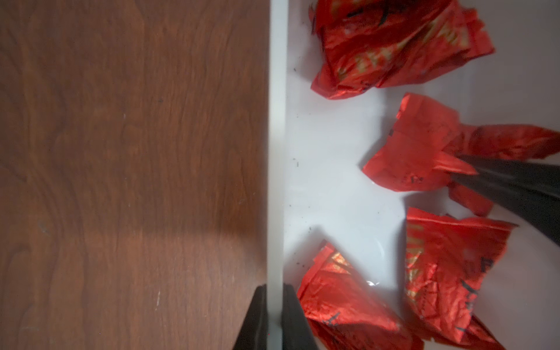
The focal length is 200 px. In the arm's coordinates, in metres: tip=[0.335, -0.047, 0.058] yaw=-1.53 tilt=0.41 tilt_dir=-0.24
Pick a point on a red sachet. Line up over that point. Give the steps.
Red sachet: at (351, 318)
Spot straight below the gripper: (277, 287)
Error right in the image ≈ 0.052 m
Error up in the image ≈ -0.041 m
Image right, in the arm's axes = (cos(yaw), sin(yaw)) = (cos(-1.53), sin(-1.53)) = (0.041, -0.999)
Image up, in the arm's axes = (-sin(yaw), cos(yaw)) = (0.999, 0.041)
Move = error right × image right + error up × image up = 0.052 × (0.041, -0.999) + (-0.041) × (0.999, 0.041) = (-0.039, -0.054) m
New position = tip + move = (0.335, -0.047) + (-0.039, -0.054) = (0.296, -0.101) m
Length of the move = √((-0.039)² + (-0.054)²) = 0.067 m
Lined up before moving (within 0.02 m)? 0.067 ≥ 0.02, so no
